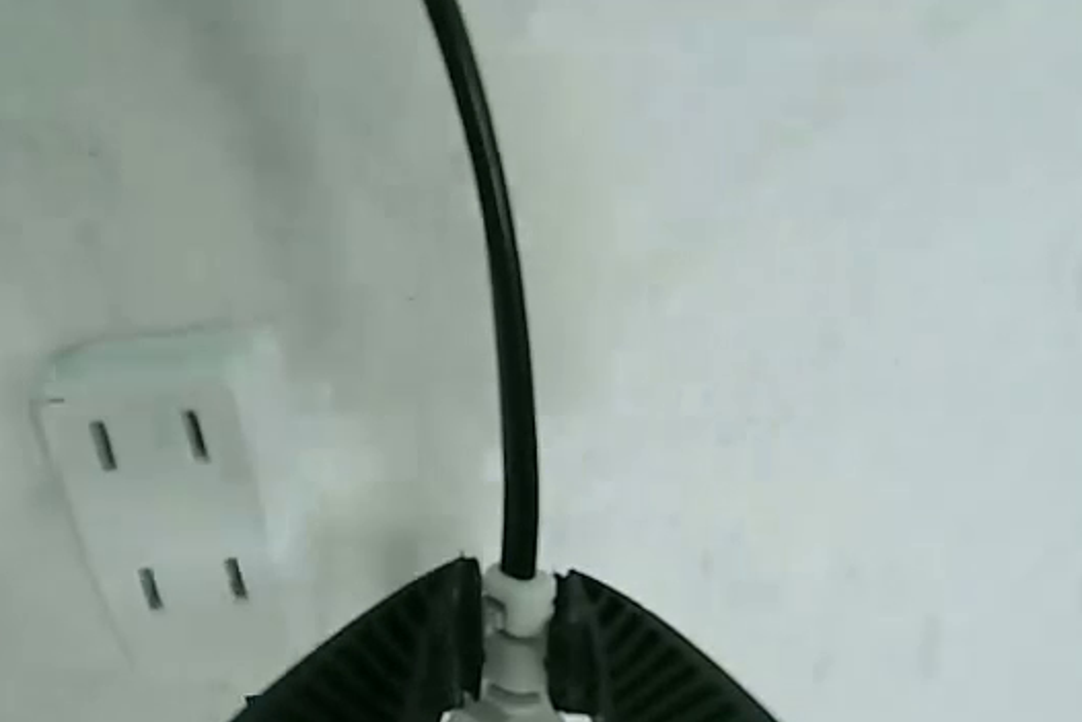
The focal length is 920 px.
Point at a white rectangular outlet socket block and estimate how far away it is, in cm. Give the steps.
Location: (159, 502)
Edges: (151, 336), (209, 677)
Span in pixels = √((209 - 151)² + (677 - 336)²) = 346 px
True span ≈ 5.8 cm
Distance from the camera = focal length × true span / span in pixels = 920 × 5.8 / 346 = 15.4 cm
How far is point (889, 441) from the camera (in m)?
0.15
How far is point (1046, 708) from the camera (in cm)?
16.9
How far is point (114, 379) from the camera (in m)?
0.14
